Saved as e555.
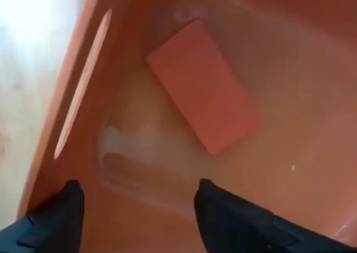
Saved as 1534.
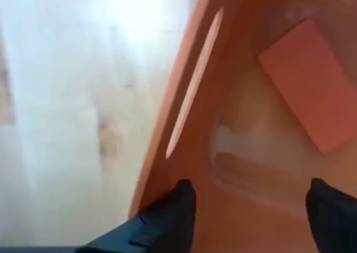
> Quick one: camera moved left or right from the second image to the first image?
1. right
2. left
1
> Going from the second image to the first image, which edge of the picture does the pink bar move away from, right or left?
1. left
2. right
2
